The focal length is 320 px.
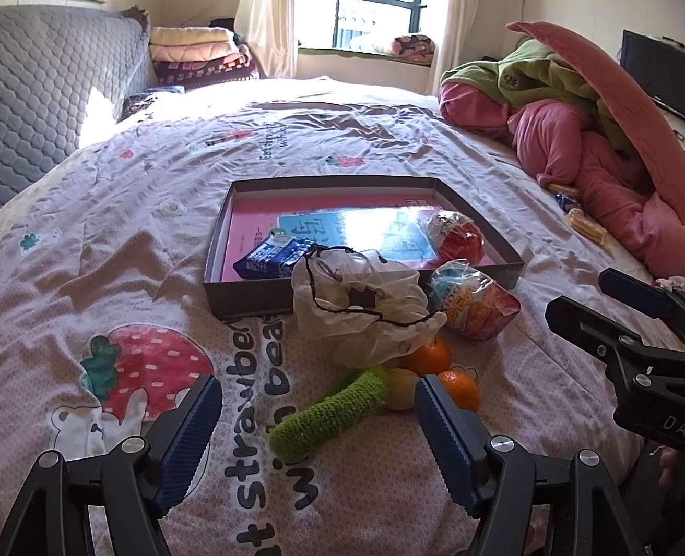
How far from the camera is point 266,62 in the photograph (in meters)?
2.10

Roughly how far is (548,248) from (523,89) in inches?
27.25

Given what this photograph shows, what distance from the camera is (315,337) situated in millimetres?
203

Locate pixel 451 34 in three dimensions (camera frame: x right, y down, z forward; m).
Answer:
(1.052, -2.267, 2.239)

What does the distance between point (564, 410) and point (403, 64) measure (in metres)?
3.17

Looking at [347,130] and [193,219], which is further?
[347,130]

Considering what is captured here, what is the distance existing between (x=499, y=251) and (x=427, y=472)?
0.25 m

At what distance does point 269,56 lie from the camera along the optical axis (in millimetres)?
2093

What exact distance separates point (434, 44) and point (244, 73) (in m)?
1.97

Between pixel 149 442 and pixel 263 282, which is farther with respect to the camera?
pixel 263 282

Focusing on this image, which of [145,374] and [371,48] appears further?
[371,48]

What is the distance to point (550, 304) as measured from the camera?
0.447 feet

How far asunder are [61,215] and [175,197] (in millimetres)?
206

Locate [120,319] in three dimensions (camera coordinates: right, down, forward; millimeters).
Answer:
(-187, 34, 225)

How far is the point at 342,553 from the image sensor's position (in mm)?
128

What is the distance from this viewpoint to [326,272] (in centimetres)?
22.7

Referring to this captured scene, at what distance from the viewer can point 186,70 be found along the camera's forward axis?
1431 millimetres

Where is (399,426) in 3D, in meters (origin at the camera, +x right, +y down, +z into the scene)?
(0.039, 0.097, 0.195)

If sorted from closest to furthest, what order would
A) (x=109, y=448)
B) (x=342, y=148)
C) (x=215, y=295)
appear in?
(x=109, y=448) → (x=215, y=295) → (x=342, y=148)

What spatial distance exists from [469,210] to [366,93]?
1150mm

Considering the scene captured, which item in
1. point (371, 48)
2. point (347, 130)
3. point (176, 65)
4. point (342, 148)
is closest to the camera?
point (342, 148)

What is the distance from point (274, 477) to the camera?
160 millimetres

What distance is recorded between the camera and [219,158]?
0.53 metres
